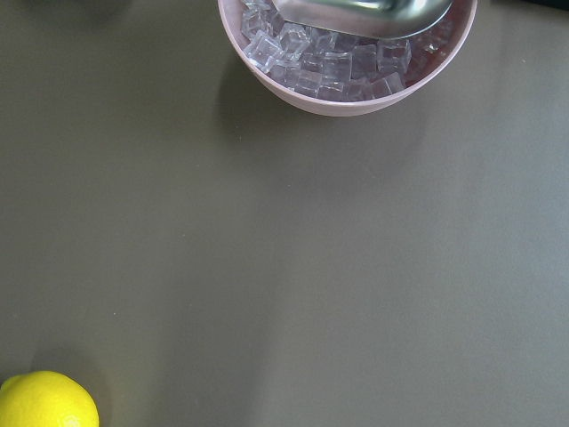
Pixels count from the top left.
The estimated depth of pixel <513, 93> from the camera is 39 centimetres.
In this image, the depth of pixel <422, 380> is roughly 35 centimetres.
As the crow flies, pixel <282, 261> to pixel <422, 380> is 16 centimetres.
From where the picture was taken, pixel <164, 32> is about 42 centimetres away.
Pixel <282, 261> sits 38 centimetres from the camera.
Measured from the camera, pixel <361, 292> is 37 centimetres away.
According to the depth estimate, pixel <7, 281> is 39 centimetres from the camera.
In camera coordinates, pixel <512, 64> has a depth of 39 centimetres.
